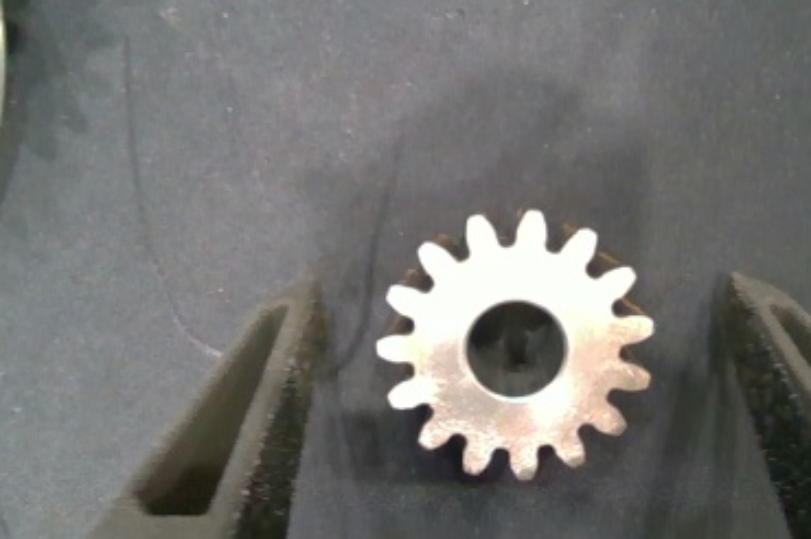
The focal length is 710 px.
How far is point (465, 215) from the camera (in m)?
0.13
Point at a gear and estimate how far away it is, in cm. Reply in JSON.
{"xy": [518, 338], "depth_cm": 12.6}
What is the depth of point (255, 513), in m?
0.08
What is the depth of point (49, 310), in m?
0.14
